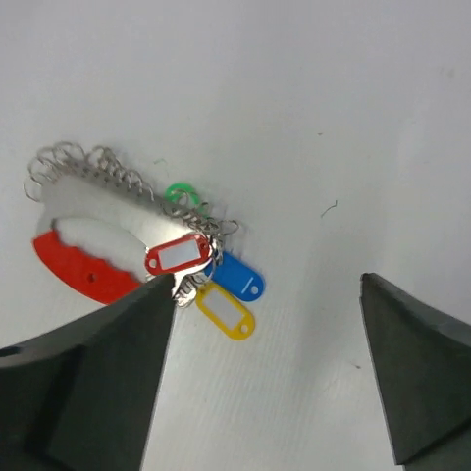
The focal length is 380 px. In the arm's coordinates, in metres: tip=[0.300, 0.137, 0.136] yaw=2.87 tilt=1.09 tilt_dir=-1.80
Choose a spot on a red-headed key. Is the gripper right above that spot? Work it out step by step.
Red-headed key: pixel (182, 254)
Spot straight below the gripper: (283, 294)
Gap right in the picture ≈ -0.072 m
Gap up in the picture ≈ 0.029 m
Picture right, in the arm's axes = (cos(yaw), sin(yaw)) = (cos(2.87), sin(2.87)) = (-0.963, 0.268)
Picture up, in the arm's axes = (-sin(yaw), cos(yaw)) = (-0.268, -0.963)
Move = gap right × picture right + gap up × picture up = -0.072 × (-0.963, 0.268) + 0.029 × (-0.268, -0.963) = (0.062, -0.047) m
Target = tip + move = (0.300, 0.137) + (0.062, -0.047) = (0.362, 0.090) m
Distance to move = √(0.062² + (-0.047)²) = 0.078 m
Lined up (within 0.02 m)? 0.078 ≥ 0.02, so no
